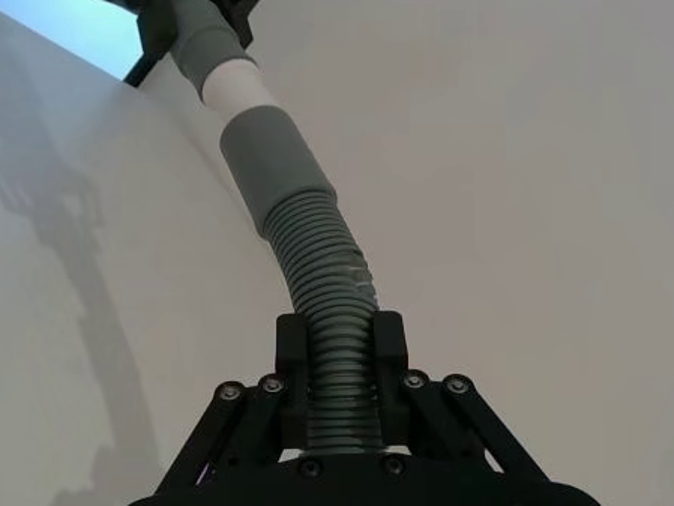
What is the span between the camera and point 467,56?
0.67 m

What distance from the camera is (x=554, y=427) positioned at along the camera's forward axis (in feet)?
1.72

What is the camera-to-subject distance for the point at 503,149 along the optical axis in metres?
0.62

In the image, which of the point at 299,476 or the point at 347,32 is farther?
the point at 347,32

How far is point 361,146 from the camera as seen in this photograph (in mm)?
705

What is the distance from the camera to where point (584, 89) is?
60.6cm

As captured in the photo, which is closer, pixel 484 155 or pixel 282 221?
pixel 282 221

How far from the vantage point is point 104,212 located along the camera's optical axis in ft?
1.58

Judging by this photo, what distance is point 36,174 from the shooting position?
0.45 m

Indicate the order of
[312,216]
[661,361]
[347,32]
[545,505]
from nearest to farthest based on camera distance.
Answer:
[545,505] < [312,216] < [661,361] < [347,32]

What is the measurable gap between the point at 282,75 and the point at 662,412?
588 millimetres

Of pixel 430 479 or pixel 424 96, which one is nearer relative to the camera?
pixel 430 479

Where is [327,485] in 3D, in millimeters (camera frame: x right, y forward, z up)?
(-2, 115, -46)

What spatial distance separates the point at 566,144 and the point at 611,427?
0.899 feet

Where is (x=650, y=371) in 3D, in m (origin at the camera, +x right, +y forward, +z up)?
(0.265, 0.504, -0.100)

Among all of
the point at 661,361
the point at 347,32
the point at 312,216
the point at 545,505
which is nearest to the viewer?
the point at 545,505

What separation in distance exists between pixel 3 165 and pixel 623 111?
556 mm

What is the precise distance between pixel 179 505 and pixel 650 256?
1.750 ft

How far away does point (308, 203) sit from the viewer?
0.19 meters

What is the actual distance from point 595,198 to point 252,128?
0.46 meters

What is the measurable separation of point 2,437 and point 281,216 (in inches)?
6.95

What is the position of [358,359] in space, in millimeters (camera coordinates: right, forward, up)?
(6, 169, -30)

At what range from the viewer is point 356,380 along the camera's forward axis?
16.6cm
